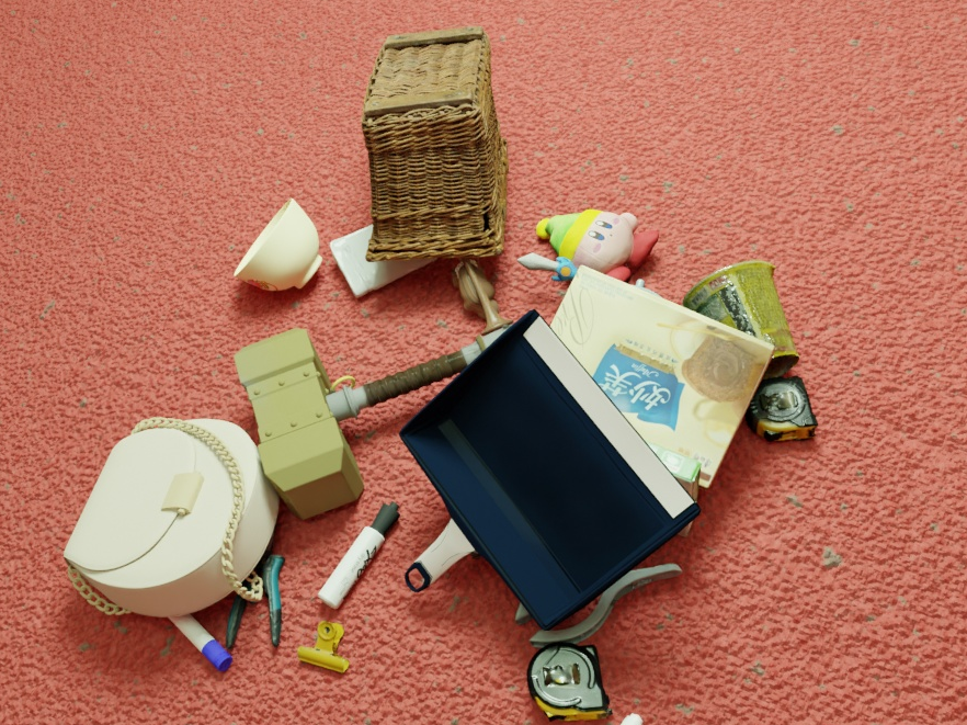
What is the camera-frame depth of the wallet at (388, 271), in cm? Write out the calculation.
Edge pixels: (355, 297), (432, 258)
True size across the line of sight: about 10.6 cm
Apparent size = sqrt((432 - 355)^2 + (297 - 258)^2) = 86 px
Focal length: about 1010 px
Distance = focal length * true size / apparent size = 1010 * 10.6 / 86 = 124.5 cm
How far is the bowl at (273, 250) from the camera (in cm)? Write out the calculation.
Edge pixels: (298, 203), (239, 280)
True size across the line of sight: about 11.8 cm
Apparent size = sqrt((298 - 239)^2 + (280 - 203)^2) = 97 px
Distance = focal length * true size / apparent size = 1010 * 11.8 / 97 = 122.9 cm
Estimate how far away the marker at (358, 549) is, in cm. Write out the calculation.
Edge pixels: (395, 503), (325, 604)
True size across the line of sight: about 12.8 cm
Apparent size = sqrt((395 - 325)^2 + (604 - 503)^2) = 123 px
Distance = focal length * true size / apparent size = 1010 * 12.8 / 123 = 105.1 cm
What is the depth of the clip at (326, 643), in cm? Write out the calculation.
Edge pixels: (324, 620), (324, 668)
True size across the line of sight: about 4.9 cm
Apparent size = 668 - 620 = 48 px
Distance = focal length * true size / apparent size = 1010 * 4.9 / 48 = 103.1 cm
